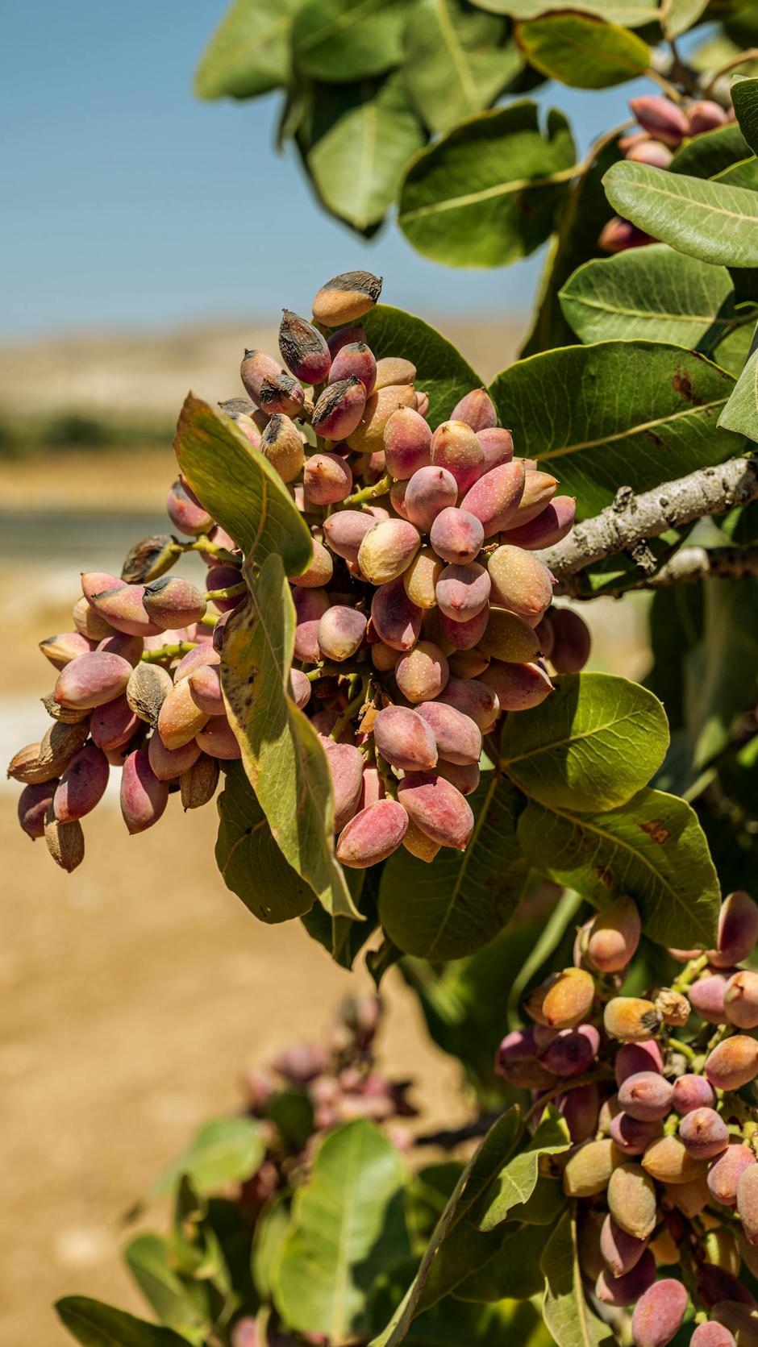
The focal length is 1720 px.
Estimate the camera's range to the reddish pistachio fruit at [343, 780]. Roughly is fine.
Somewhere near 492 mm.

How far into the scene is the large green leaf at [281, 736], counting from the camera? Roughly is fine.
473 mm from the camera.

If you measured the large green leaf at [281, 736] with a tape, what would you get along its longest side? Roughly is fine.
Probably 97 mm.

